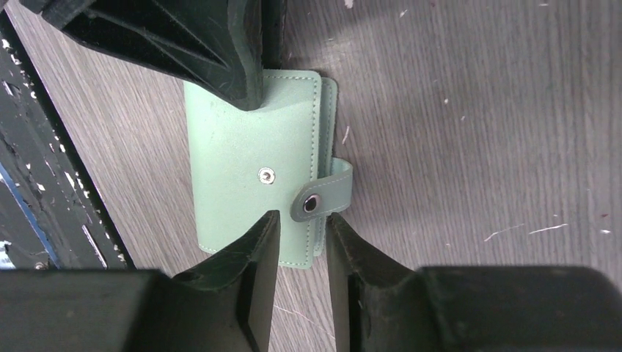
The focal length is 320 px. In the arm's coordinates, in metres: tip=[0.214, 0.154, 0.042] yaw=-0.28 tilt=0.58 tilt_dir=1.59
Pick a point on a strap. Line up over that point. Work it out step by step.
Strap: at (323, 198)
Going straight down, the gripper lands at: (300, 218)
Error right in the image: about 0.009 m
Error up in the image: about 0.008 m
Image right, in the arm's axes = (cos(yaw), sin(yaw)) = (cos(-0.28), sin(-0.28)) = (0.961, -0.276)
Image up, in the arm's axes = (-sin(yaw), cos(yaw)) = (0.276, 0.961)
Move = error right * image right + error up * image up = 0.009 * (0.961, -0.276) + 0.008 * (0.276, 0.961) = (0.011, 0.005) m
Goal = tip + move = (0.214, 0.154) + (0.011, 0.005) = (0.225, 0.159) m
Distance to move = sqrt(0.011^2 + 0.005^2) = 0.012 m
Lined up to begin with (within 0.02 m)? 0.012 < 0.02, so yes
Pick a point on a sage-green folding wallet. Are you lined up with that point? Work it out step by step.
Sage-green folding wallet: at (266, 168)
Going straight down, the gripper lands at: (300, 218)
Error right in the image: about -0.022 m
Error up in the image: about 0.018 m
Image right, in the arm's axes = (cos(yaw), sin(yaw)) = (cos(-0.28), sin(-0.28)) = (0.961, -0.276)
Image up, in the arm's axes = (-sin(yaw), cos(yaw)) = (0.276, 0.961)
Move = error right * image right + error up * image up = -0.022 * (0.961, -0.276) + 0.018 * (0.276, 0.961) = (-0.016, 0.023) m
Goal = tip + move = (0.214, 0.154) + (-0.016, 0.023) = (0.198, 0.177) m
Distance to move = sqrt((-0.016)^2 + 0.023^2) = 0.028 m
Lined up (within 0.02 m)? 0.028 >= 0.02, so no
